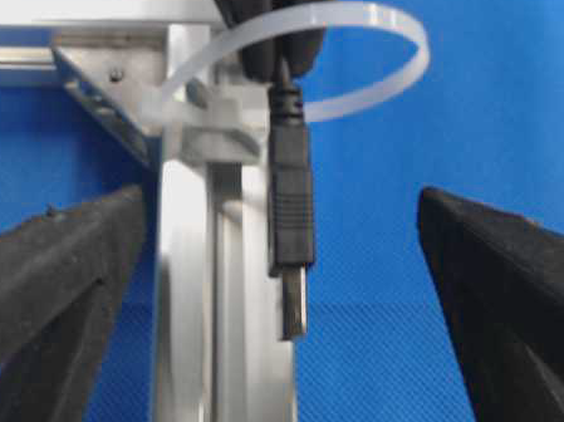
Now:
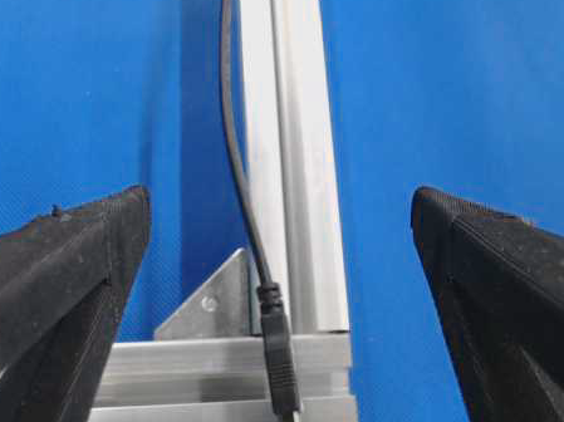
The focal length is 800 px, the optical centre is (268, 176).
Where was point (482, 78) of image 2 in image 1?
out of view
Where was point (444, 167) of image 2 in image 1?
out of view
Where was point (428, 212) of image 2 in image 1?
on the gripper
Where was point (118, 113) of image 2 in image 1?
out of view
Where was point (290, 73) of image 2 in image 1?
out of view
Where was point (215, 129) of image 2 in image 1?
out of view
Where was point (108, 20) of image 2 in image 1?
out of view
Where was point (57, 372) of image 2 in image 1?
on the gripper
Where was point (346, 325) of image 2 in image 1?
out of view
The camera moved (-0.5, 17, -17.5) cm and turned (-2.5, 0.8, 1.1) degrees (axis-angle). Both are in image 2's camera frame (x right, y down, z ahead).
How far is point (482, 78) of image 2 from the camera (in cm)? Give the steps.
Match in image 1: out of view, so can't triangulate
Depth by eye ≈ 32.8 cm
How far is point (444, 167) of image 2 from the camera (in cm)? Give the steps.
Match in image 1: out of view, so can't triangulate
Depth by eye ≈ 30.8 cm
